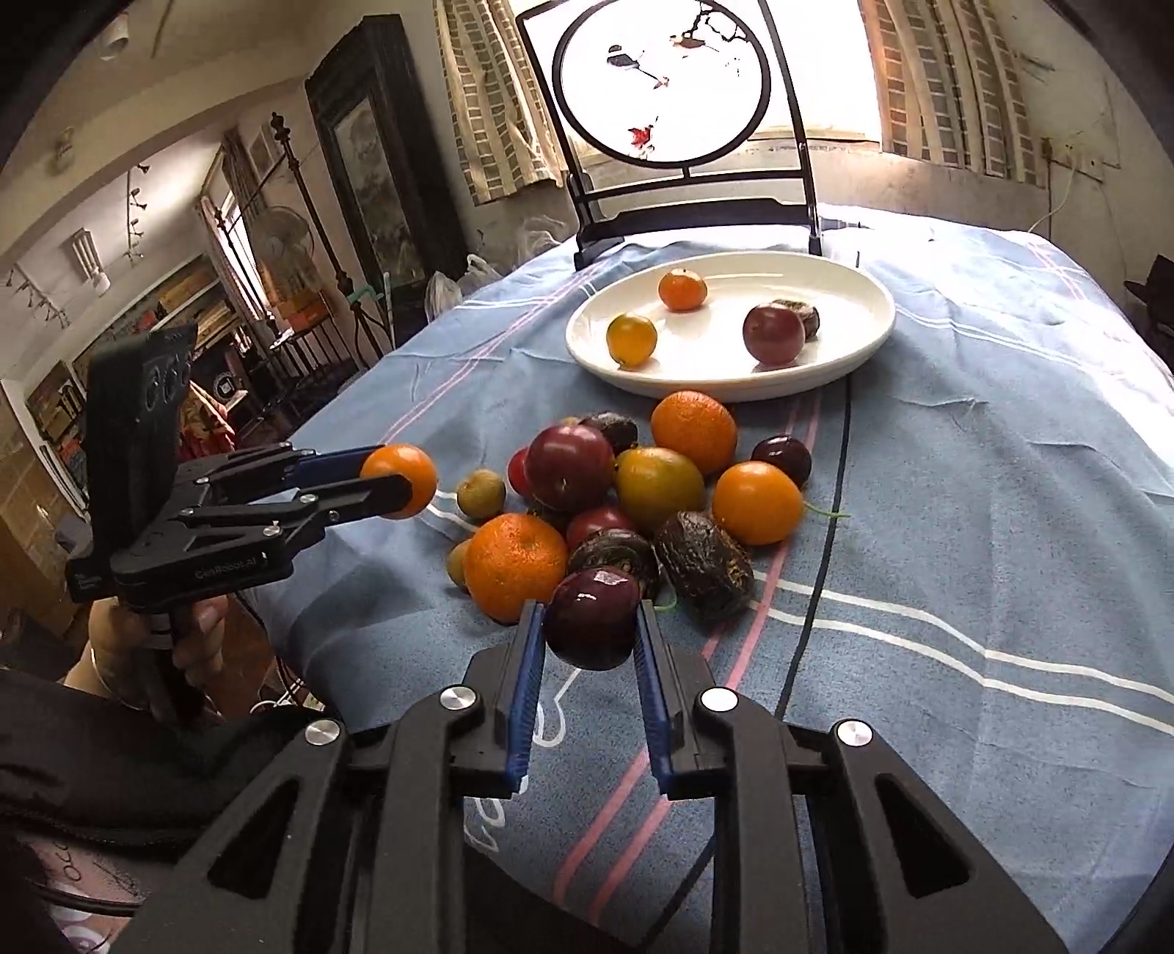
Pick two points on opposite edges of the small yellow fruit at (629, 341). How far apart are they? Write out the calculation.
Physical span ~ 3.6 cm
Opposite edges: (607, 341), (657, 341)
Apparent span = 657 - 607 = 50 px
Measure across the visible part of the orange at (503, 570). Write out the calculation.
Physical span ~ 4.4 cm
Opposite edges: (469, 593), (560, 534)
Apparent span = sqrt((560 - 469)**2 + (593 - 534)**2) = 108 px
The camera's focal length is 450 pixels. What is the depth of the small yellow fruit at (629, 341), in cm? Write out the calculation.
Depth = focal length * physical span / apparent span = 450 * 3.6 / 50 = 32.4 cm
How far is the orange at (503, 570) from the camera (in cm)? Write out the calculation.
Depth = focal length * physical span / apparent span = 450 * 4.4 / 108 = 18.3 cm
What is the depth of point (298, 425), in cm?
281.8
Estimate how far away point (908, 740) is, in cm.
10.1
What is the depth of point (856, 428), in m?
0.224
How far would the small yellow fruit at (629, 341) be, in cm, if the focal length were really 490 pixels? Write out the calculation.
Depth = focal length * physical span / apparent span = 490 * 3.6 / 50 = 35.3 cm
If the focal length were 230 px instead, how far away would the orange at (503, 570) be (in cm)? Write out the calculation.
Depth = focal length * physical span / apparent span = 230 * 4.4 / 108 = 9.4 cm
